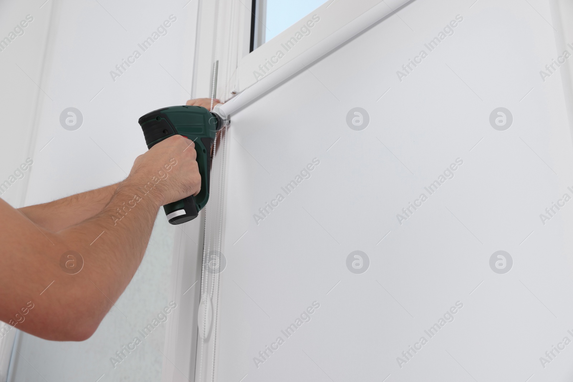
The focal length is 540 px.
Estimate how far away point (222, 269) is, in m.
0.761
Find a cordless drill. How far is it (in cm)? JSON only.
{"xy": [203, 146], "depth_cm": 75.2}
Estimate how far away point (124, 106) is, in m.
1.002
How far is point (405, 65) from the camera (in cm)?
61.6
